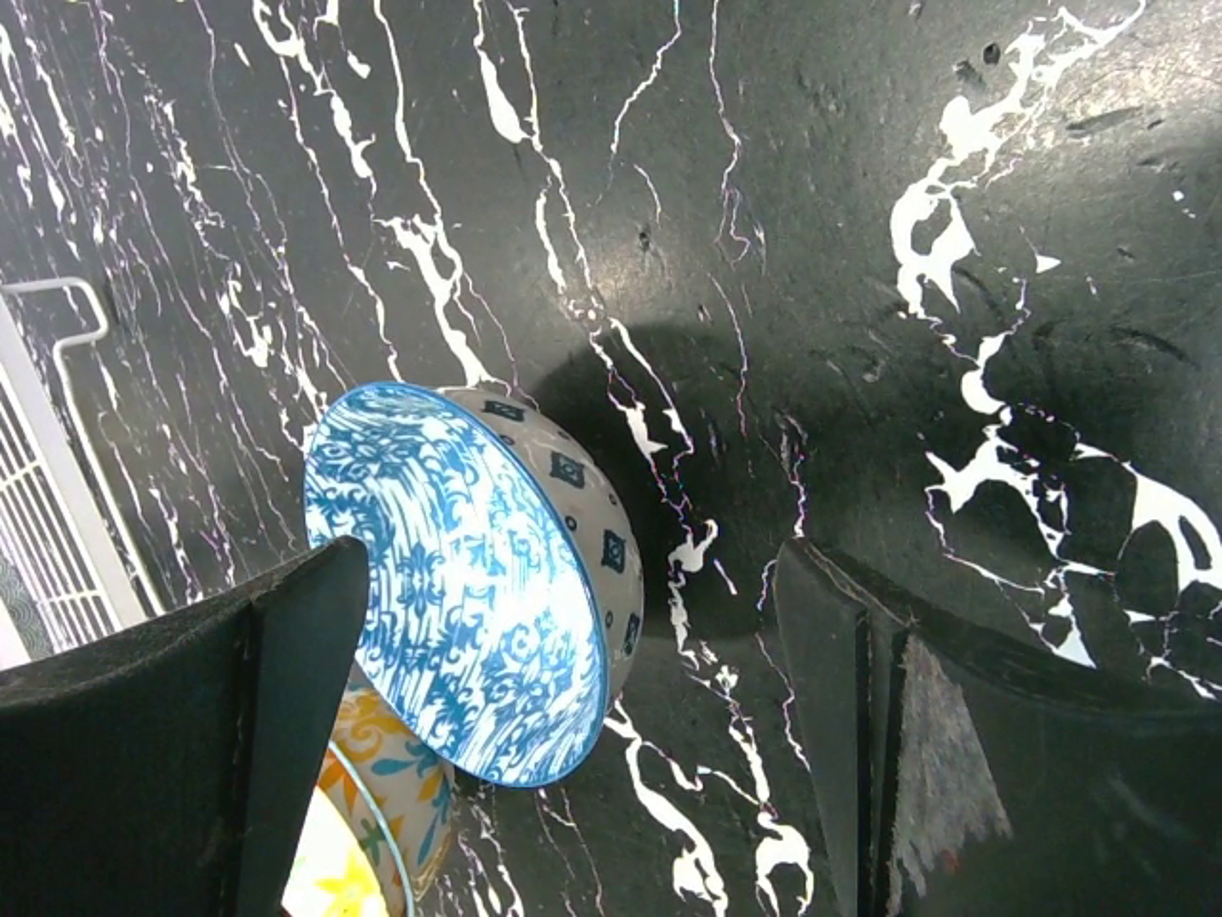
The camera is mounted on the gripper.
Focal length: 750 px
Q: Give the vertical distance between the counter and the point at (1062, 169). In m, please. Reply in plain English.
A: Measured up from the counter, the point at (1062, 169) is at 0.000 m.
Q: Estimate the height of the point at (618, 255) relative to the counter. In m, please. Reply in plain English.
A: The point at (618, 255) is 0.000 m above the counter.
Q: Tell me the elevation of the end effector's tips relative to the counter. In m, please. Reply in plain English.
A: The tool tip's height over the counter is 0.068 m.
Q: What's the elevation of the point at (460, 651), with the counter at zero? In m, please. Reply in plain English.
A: Relative to the counter, the height of the point at (460, 651) is 0.032 m.
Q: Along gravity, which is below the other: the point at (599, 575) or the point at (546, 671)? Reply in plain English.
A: The one that's lower is the point at (546, 671).
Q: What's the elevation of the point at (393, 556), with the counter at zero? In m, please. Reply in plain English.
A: Measured up from the counter, the point at (393, 556) is at 0.035 m.
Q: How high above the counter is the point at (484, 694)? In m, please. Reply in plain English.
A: The point at (484, 694) is 0.038 m above the counter.
